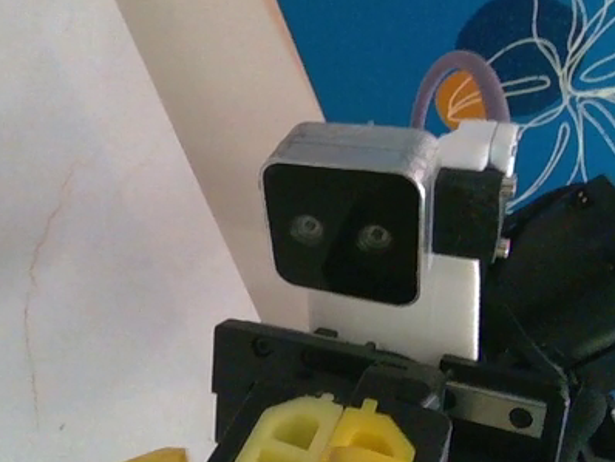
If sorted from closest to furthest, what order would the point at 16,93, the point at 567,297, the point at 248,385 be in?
the point at 248,385 < the point at 567,297 < the point at 16,93

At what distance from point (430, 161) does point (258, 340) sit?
0.240 feet

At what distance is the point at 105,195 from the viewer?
1.401 feet

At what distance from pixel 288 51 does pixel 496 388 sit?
498 mm

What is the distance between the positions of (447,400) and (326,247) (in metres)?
0.056

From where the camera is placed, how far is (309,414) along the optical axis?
0.482ft

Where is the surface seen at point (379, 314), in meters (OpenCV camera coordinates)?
(0.021, 0.024, 0.179)

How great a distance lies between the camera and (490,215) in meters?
0.149

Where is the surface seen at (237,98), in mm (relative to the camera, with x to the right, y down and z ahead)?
(-74, -138, 631)

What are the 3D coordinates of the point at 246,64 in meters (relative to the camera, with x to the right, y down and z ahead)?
(-0.063, -0.170, 0.620)

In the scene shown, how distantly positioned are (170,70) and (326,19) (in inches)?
6.67

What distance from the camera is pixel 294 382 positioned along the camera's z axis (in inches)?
6.83

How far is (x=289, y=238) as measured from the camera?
0.164 m

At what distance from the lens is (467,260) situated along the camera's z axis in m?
0.159

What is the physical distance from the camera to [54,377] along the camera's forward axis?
321 mm

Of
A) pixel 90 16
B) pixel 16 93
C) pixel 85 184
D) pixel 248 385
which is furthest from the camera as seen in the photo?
pixel 90 16

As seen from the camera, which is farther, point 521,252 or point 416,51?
point 416,51

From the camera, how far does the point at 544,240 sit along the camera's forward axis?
22.6 centimetres

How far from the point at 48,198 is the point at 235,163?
0.300 meters

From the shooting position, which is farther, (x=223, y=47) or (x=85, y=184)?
(x=223, y=47)

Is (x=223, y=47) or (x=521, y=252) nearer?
(x=521, y=252)

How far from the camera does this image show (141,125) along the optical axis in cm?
51.4

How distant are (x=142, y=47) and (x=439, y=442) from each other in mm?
585
